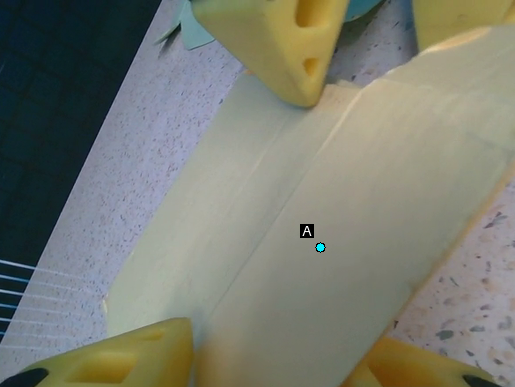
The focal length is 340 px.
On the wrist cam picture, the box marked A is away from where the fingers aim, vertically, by 3.0 cm up.
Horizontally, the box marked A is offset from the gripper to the right.
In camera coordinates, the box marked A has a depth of 7.9 cm.
